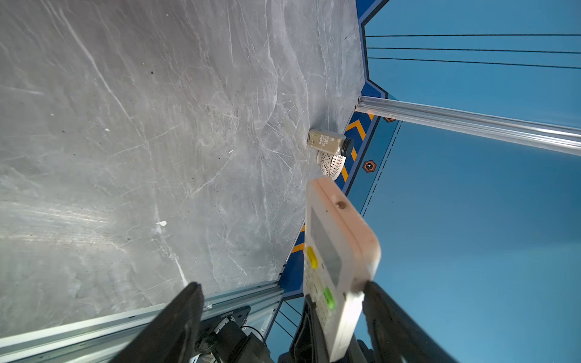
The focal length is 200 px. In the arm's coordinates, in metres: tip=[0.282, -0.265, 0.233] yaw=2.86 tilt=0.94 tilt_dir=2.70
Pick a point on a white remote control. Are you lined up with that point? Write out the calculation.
White remote control: at (342, 243)
Where the gripper would land if lowered vertically: (103, 154)
Offset right in the picture ≈ 0.027 m
Offset up in the picture ≈ 0.018 m (measured in the arm's xy plane; from this camera angle, the point appears below the landing spot)
Picture right, in the arm's axes = (cos(yaw), sin(yaw)) = (cos(2.86), sin(2.86)) = (-0.961, 0.278)
Picture up, in the arm's axes = (-sin(yaw), cos(yaw)) = (-0.278, -0.961)
Move = offset right × picture right + offset up × picture up = 0.027 × (-0.961, 0.278) + 0.018 × (-0.278, -0.961) = (-0.031, -0.010) m
New position = tip + move = (0.282, -0.265) + (-0.031, -0.010) = (0.251, -0.275) m
Length of the move = √((-0.031)² + (-0.010)²) = 0.033 m
Lined up (within 0.02 m)? 0.033 ≥ 0.02, so no
